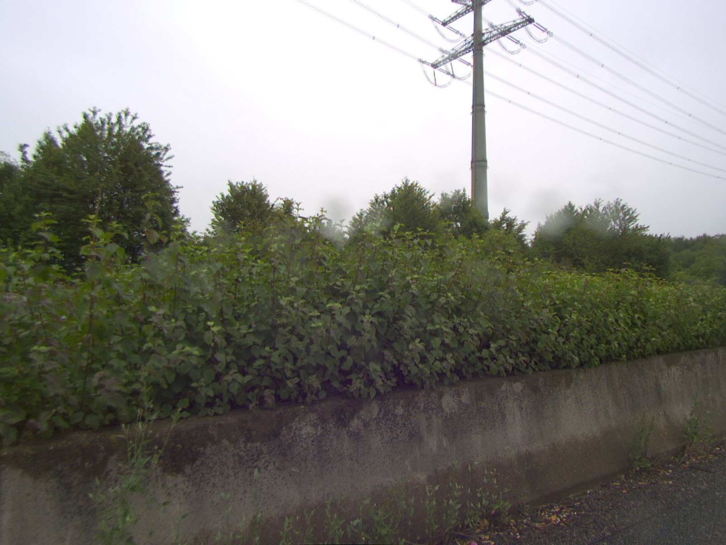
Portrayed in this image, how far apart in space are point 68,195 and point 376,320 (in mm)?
28977

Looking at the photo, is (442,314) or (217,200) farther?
(217,200)

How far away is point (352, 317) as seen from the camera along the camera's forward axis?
2.64 m

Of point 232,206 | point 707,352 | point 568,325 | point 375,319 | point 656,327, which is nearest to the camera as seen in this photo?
point 375,319

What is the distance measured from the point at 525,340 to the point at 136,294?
2.82 metres

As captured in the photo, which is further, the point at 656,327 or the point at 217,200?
the point at 217,200

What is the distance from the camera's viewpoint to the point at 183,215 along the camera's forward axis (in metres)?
27.5

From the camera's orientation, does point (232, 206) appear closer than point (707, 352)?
No

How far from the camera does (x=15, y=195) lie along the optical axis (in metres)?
23.0

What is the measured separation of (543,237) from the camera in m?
52.8

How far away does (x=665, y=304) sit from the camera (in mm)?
4614

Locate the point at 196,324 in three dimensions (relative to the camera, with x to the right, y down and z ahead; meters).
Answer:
(-1.03, 0.31, 2.73)

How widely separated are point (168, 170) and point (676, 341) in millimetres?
30844

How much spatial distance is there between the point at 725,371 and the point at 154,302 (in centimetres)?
574

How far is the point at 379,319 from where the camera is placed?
9.77ft

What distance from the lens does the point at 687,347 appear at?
4591 millimetres

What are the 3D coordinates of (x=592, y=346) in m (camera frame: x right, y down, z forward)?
(1.85, 0.58, 3.65)

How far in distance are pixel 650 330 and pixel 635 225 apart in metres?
45.2

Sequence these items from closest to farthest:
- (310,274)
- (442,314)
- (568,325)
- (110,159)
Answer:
(310,274), (442,314), (568,325), (110,159)

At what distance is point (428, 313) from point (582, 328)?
159 cm

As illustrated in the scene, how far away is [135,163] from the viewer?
2394cm

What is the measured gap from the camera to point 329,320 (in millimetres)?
2680

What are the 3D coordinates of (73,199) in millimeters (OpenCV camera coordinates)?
(-15514, -3772, 23577)
